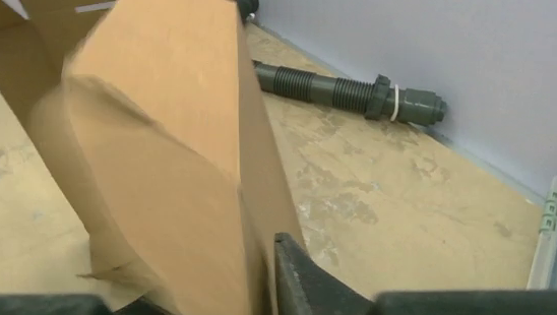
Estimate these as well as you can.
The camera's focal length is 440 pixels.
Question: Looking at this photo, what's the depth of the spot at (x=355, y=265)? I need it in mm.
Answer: Around 504 millimetres

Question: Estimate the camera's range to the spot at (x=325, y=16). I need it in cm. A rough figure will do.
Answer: Around 80 centimetres

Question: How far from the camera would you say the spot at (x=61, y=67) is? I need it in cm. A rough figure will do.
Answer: Around 38 centimetres

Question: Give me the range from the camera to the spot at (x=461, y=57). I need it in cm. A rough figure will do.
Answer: Around 62 centimetres

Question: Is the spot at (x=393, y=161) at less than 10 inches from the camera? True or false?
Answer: False

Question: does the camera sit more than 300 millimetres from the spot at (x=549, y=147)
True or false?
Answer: True

